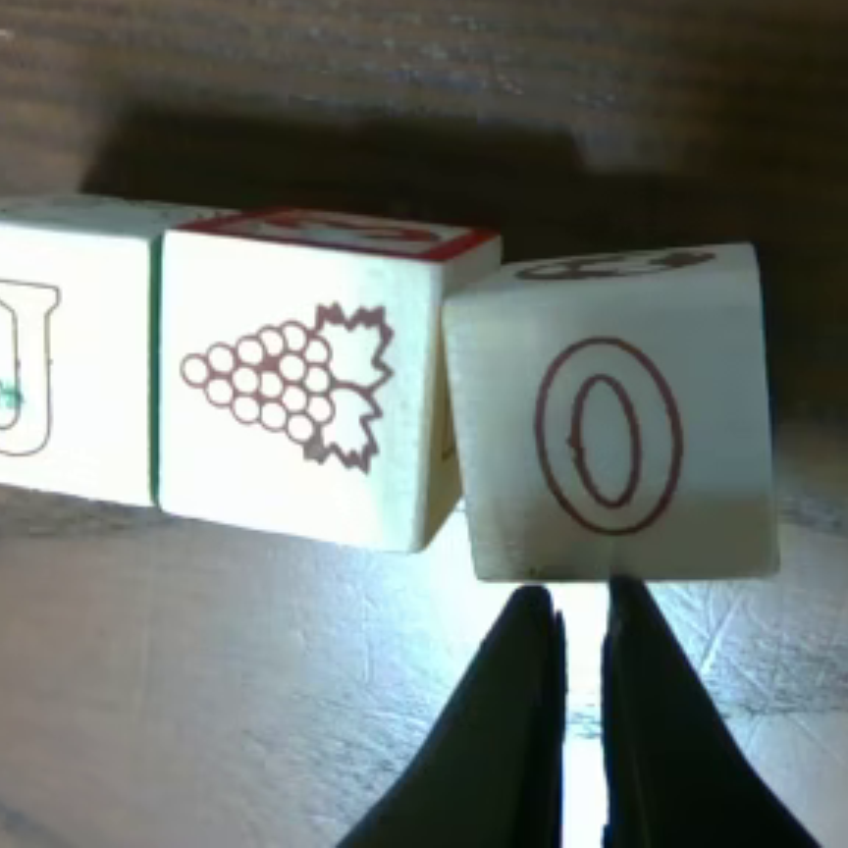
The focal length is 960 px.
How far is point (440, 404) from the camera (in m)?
0.10
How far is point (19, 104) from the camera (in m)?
0.13
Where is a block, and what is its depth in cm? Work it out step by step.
Position in the image: (608, 345)
Edges: (457, 429), (765, 408)
Span in the image = sqrt((765 - 457)^2 + (429 - 408)^2) = 309 px
Actual span ≈ 2.9 cm
Depth = focal length * actual span / span in the image = 960 * 2.9 / 309 = 9.0 cm
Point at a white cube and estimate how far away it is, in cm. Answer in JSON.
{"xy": [25, 272], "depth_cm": 9.8}
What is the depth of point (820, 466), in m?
0.12
